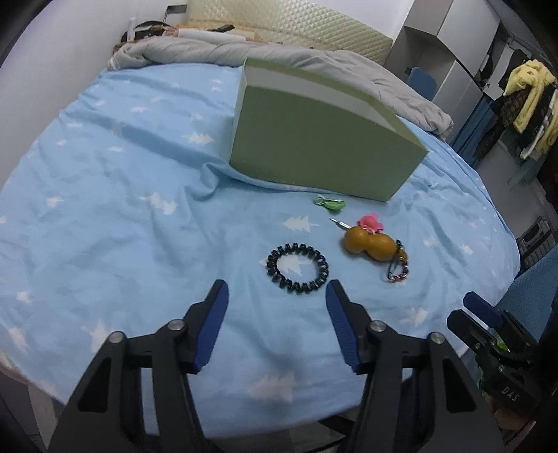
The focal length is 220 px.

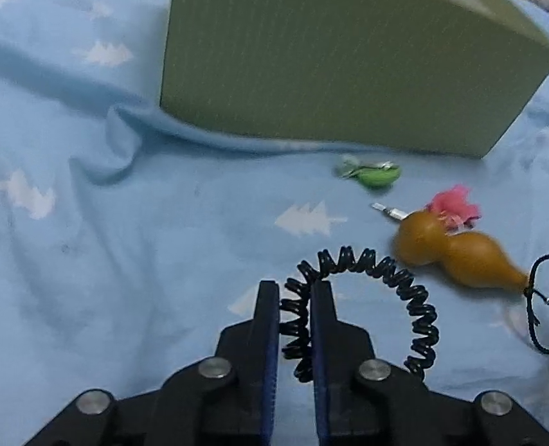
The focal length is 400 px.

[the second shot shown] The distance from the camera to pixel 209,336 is 6.1 in.
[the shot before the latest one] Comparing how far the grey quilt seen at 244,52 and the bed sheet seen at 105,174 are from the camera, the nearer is the bed sheet.
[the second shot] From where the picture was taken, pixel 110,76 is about 9.1 in away.
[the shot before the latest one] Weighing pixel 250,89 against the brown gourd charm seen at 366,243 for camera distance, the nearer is pixel 250,89.
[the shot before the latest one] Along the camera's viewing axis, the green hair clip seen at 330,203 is 9.4 in out.
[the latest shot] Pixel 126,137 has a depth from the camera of 7.5 in.
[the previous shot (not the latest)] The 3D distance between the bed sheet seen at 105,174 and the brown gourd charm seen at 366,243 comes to 12.0 in.
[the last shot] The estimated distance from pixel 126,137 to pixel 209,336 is 4.2 in.
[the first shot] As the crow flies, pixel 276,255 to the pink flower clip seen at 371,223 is 5.0 in.
